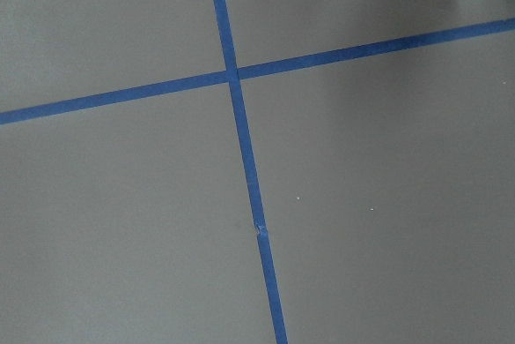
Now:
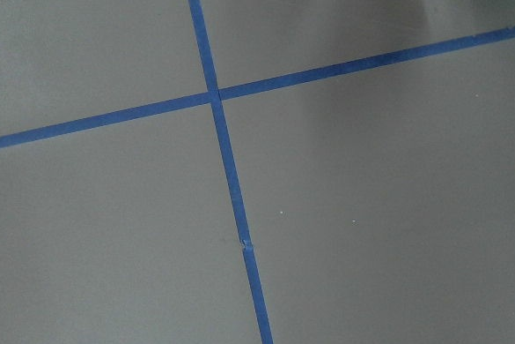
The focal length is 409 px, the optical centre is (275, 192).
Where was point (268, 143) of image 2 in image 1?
[287, 126]
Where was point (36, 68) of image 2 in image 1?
[47, 40]
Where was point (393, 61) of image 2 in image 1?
[419, 44]
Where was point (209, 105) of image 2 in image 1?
[226, 84]
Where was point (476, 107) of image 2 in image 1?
[504, 94]
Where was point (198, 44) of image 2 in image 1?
[217, 20]
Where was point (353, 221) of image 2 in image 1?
[372, 209]
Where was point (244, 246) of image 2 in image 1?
[258, 232]
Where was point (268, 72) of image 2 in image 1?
[290, 52]
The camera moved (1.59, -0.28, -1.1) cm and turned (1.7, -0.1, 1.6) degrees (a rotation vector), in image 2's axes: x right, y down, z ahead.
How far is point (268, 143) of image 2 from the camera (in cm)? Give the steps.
Match in image 1: (287, 126)
Lens distortion: small
Corrected for the turn = (287, 126) rotated by (-1.7, 0.1, -1.6) degrees = (286, 138)
Disparity in x = 286 − 268 = 18 px
Pixels from centre = 286 − 275 = 11 px
Depth = (focal length × move right − pixels from centre × move ahead) / disparity = (409 × 1.59 − 11 × (-1.1)) / 18 = (650.31 − (-12.1)) / 18 = 662.41 / 18 = 36.8 cm
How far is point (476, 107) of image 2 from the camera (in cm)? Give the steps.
Match in image 1: (504, 94)
Lens distortion: small
Corrected for the turn = (504, 94) rotated by (-1.7, 0.1, -1.6) degrees = (501, 100)
Disparity in x = 501 − 476 = 25 px
Pixels from centre = 501 − 275 = 226 px
Depth = (focal length × move right − pixels from centre × move ahead) / disparity = (409 × 1.59 − 226 × (-1.1)) / 25 = (650.31 − (-248.6)) / 25 = 898.91 / 25 = 36.0 cm
